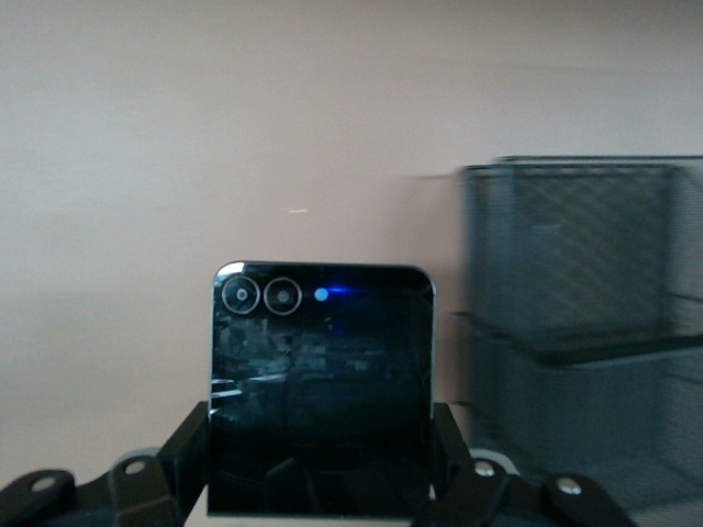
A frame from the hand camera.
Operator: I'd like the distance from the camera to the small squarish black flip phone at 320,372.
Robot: 13.8 cm
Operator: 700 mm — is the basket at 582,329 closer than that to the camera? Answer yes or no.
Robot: Yes
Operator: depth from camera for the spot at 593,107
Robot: 41.1 cm
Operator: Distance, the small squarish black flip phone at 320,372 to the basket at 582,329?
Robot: 38.6 cm
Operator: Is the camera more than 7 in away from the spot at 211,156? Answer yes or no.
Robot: Yes
